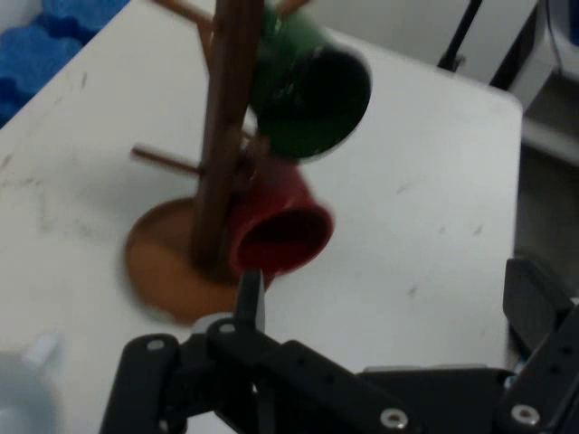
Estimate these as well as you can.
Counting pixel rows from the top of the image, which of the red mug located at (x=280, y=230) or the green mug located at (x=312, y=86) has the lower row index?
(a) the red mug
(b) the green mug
(b)

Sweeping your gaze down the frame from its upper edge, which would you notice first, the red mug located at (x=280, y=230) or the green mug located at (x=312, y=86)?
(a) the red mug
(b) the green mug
(b)

